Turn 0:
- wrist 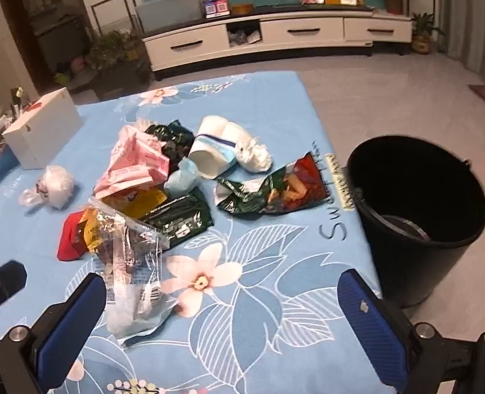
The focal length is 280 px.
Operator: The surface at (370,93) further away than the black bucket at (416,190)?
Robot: Yes
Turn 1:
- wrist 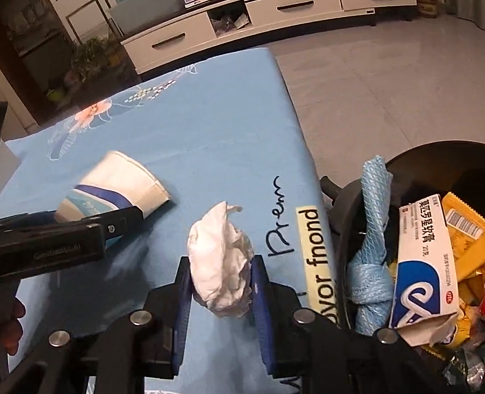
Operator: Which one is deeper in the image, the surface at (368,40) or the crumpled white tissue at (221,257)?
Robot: The surface at (368,40)
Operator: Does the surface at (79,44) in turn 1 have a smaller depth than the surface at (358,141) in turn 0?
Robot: No
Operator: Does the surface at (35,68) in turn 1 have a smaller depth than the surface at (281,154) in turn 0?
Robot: No
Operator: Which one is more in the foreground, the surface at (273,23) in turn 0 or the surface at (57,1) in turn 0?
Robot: The surface at (273,23) in turn 0
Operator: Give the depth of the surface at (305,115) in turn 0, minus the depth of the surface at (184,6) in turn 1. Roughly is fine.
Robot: -38 inches
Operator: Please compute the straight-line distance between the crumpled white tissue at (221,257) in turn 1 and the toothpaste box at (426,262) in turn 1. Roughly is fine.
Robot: Around 5 inches
